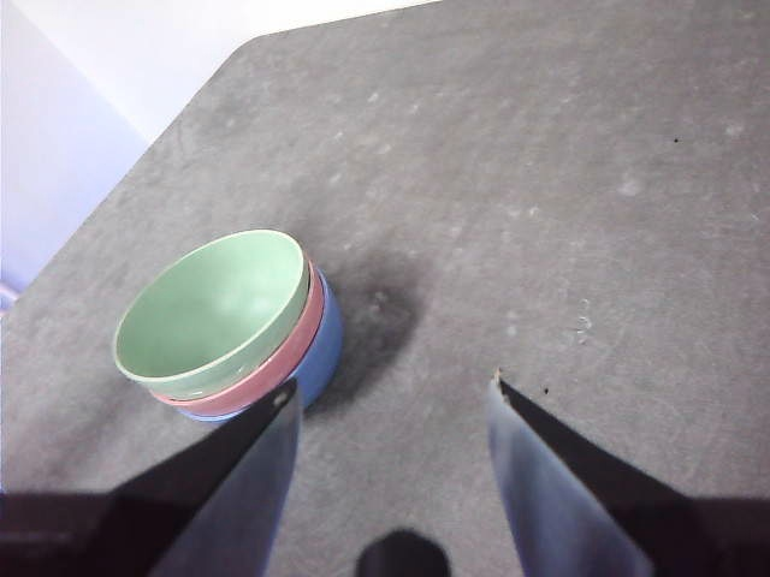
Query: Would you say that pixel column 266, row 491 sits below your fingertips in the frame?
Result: Yes.
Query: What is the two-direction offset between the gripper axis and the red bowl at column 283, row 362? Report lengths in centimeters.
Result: Left: 7.4 cm; down: 10.7 cm.
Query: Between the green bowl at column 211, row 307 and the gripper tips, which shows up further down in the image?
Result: The gripper tips.
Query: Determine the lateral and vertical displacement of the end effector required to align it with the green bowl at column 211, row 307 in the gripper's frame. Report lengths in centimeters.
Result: Left: 16.0 cm; down: 11.6 cm.
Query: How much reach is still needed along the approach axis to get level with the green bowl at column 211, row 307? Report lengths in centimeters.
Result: 32.2 cm.
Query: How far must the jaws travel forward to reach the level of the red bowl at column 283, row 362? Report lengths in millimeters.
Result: 206 mm.
